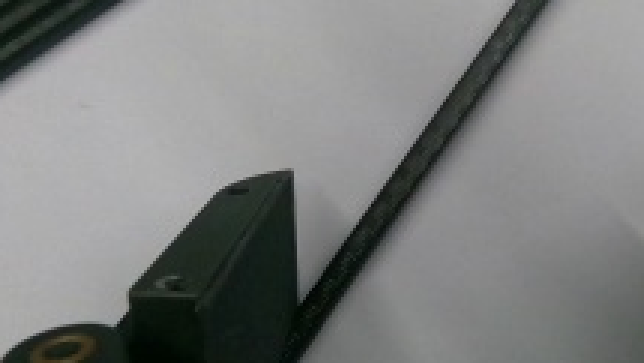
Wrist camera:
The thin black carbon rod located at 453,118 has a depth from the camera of 116 mm.
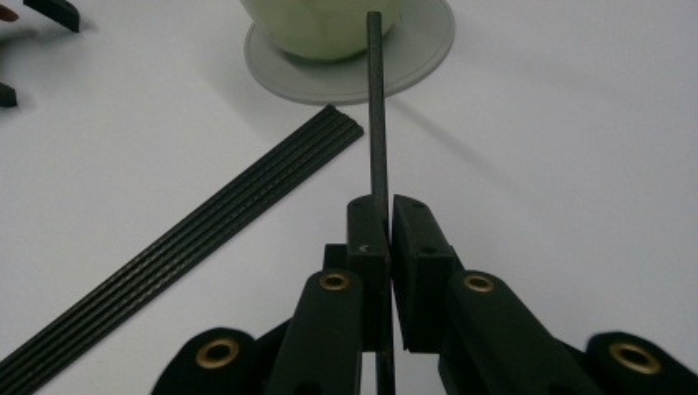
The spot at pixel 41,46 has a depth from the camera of 320 mm.
